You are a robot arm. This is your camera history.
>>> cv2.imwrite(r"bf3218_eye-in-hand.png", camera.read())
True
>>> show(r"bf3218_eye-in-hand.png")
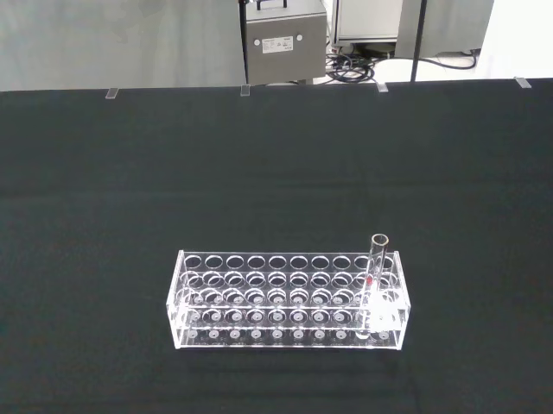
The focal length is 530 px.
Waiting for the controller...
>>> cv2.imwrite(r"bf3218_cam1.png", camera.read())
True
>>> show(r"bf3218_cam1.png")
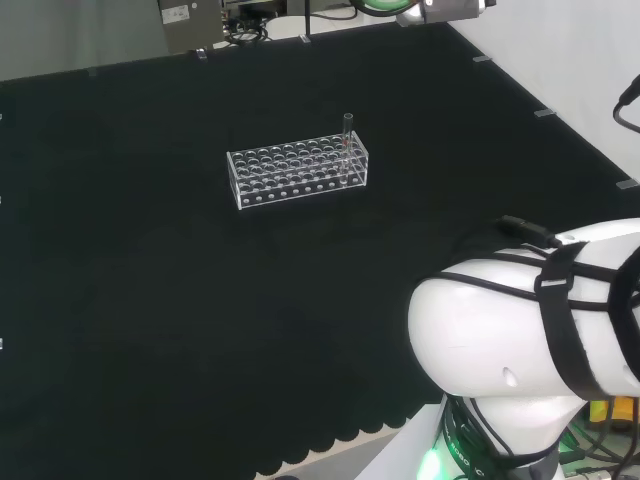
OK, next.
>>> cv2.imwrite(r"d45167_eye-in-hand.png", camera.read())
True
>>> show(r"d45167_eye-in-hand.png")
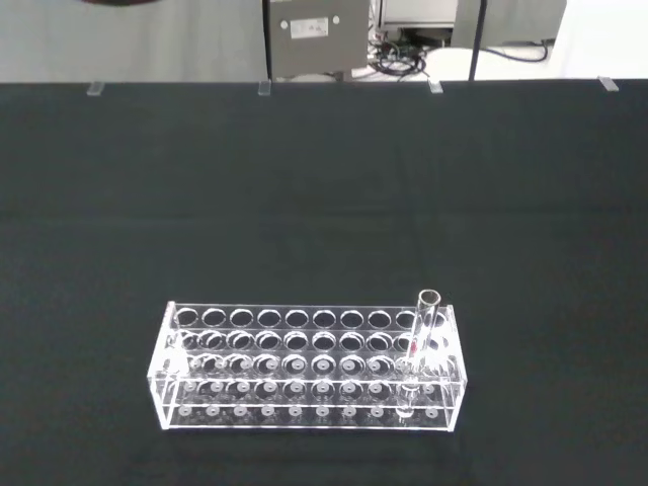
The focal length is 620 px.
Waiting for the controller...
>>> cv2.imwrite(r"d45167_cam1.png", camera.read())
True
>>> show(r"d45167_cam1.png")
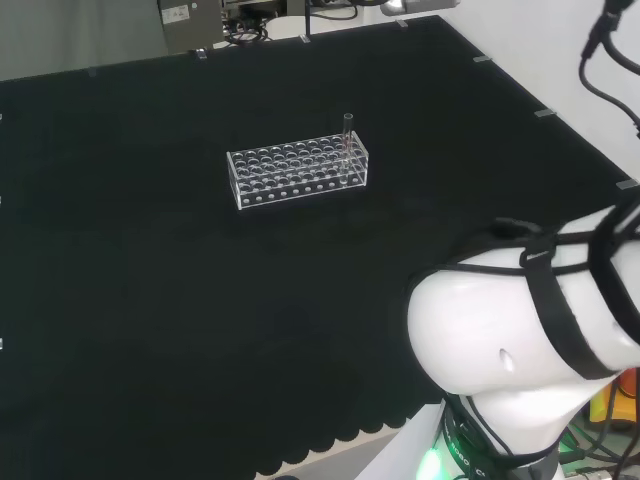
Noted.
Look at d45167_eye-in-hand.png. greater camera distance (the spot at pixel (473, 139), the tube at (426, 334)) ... The spot at pixel (473, 139).
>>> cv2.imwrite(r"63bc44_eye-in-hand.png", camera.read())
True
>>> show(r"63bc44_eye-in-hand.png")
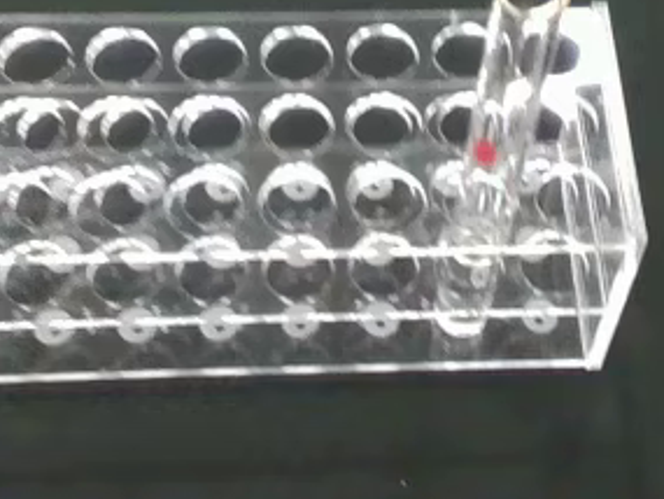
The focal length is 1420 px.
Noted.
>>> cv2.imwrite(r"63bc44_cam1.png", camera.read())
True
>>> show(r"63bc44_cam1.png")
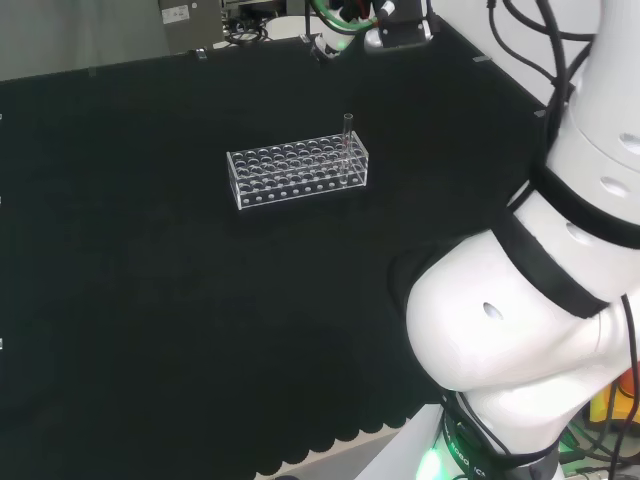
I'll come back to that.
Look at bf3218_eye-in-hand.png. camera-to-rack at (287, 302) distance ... 56.9 centimetres.
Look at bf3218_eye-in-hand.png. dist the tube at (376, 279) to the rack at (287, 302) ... 10.1 centimetres.
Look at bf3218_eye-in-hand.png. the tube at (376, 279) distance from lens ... 53.3 centimetres.
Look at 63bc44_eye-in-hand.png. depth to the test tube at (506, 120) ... 33.6 centimetres.
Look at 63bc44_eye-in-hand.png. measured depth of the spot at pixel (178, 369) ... 41.9 centimetres.
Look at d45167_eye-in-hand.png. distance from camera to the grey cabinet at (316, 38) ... 192.2 centimetres.
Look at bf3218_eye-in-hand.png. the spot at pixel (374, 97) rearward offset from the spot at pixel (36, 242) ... 30.2 centimetres.
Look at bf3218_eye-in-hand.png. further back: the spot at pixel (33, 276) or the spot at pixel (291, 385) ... The spot at pixel (33, 276).
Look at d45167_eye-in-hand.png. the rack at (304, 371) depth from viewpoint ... 51.1 centimetres.
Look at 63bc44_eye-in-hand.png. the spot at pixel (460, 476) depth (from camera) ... 40.4 centimetres.
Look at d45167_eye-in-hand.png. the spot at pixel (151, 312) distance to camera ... 62.9 centimetres.
